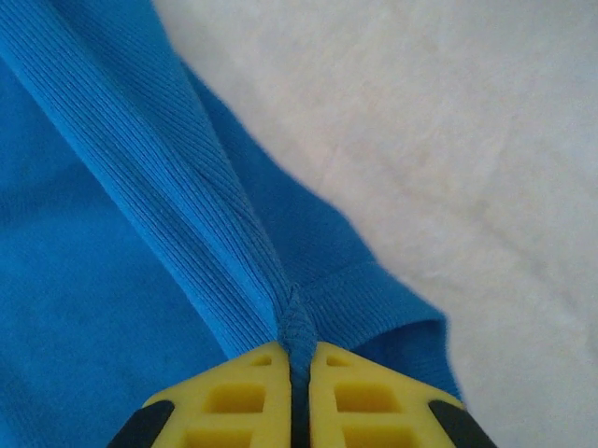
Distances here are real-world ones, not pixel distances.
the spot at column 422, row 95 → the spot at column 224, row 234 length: 10.3 cm.
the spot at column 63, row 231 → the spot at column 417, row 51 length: 15.7 cm.
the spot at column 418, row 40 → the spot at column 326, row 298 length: 11.5 cm.
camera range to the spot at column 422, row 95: 15.1 cm.
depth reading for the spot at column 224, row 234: 10.5 cm.
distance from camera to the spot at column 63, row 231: 13.3 cm.
